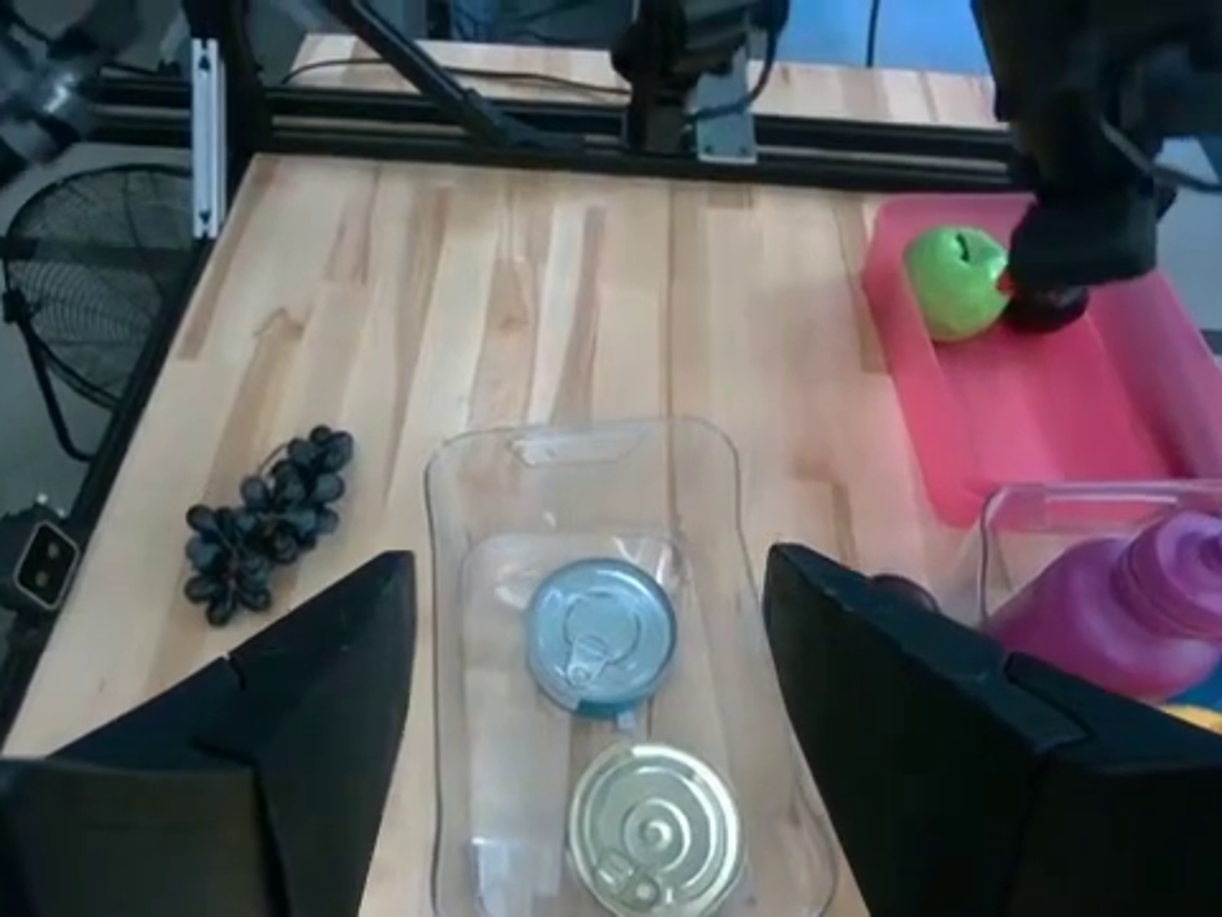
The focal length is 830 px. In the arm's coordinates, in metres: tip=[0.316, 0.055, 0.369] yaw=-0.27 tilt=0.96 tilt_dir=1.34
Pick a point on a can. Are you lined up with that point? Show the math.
Can: at (655, 831)
Going straight down, the gripper lands at: (586, 912)
Error right in the image ≈ 0.033 m
Error up in the image ≈ 0.029 m
Image right, in the arm's axes = (cos(yaw), sin(yaw)) = (cos(-0.27), sin(-0.27)) = (0.964, -0.267)
Image up, in the arm's axes = (-sin(yaw), cos(yaw)) = (0.267, 0.964)
Move = error right · image right + error up · image up = 0.033 · (0.964, -0.267) + 0.029 · (0.267, 0.964) = (0.040, 0.019) m
New position = tip + move = (0.316, 0.055) + (0.040, 0.019) = (0.356, 0.074) m
Distance to move = √(0.040² + 0.019²) = 0.044 m
Lined up (within 0.02 m)? 0.044 ≥ 0.02, so no
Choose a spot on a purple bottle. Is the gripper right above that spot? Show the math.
Purple bottle: at (1136, 607)
Going straight down, the gripper lands at: (586, 912)
Error right in the image ≈ 0.234 m
Error up in the image ≈ 0.098 m
Image right, in the arm's axes = (cos(yaw), sin(yaw)) = (cos(-0.27), sin(-0.27)) = (0.964, -0.267)
Image up, in the arm's axes = (-sin(yaw), cos(yaw)) = (0.267, 0.964)
Move = error right · image right + error up · image up = 0.234 · (0.964, -0.267) + 0.098 · (0.267, 0.964) = (0.252, 0.032) m
New position = tip + move = (0.316, 0.055) + (0.252, 0.032) = (0.568, 0.087) m
Distance to move = √(0.252² + 0.032²) = 0.254 m
Lined up (within 0.02 m)? 0.254 ≥ 0.02, so no
